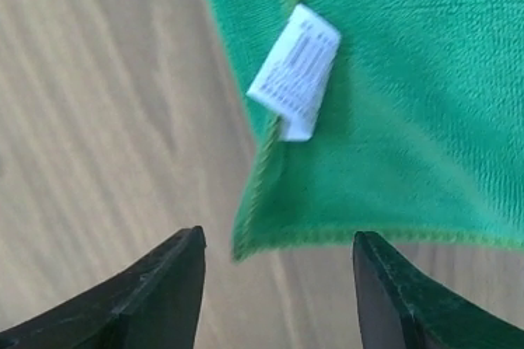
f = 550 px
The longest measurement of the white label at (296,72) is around 3 cm.
